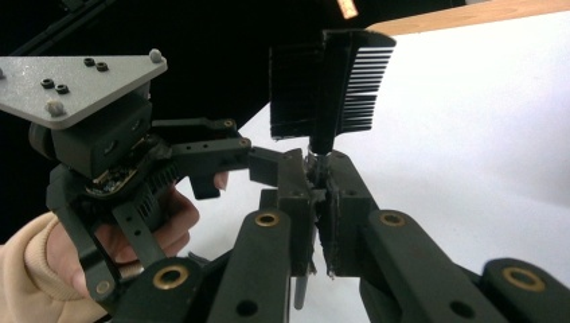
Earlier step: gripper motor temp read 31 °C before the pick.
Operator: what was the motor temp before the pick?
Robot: The gripper motor read 31 °C before the pick.
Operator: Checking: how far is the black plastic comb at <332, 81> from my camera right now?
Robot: Approx. 7.6 cm.
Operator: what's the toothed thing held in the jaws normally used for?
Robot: Combing hair
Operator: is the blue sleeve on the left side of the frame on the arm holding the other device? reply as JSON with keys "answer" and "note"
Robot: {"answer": "no", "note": "The sleeve on the left is cream/beige, not blue; that arm's hand is at the other device."}
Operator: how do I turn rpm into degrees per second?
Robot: Multiply the rpm by 6 to get degrees per second.
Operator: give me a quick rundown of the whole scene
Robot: A black gripper in the foreground is holding a black comb-like tool upright over a white surface. On the left, a hand with a light sleeve is at a second black mechanical device with a grey plate on top. The background at upper left is dark, and a strip of wood-coloured edge shows at upper right.
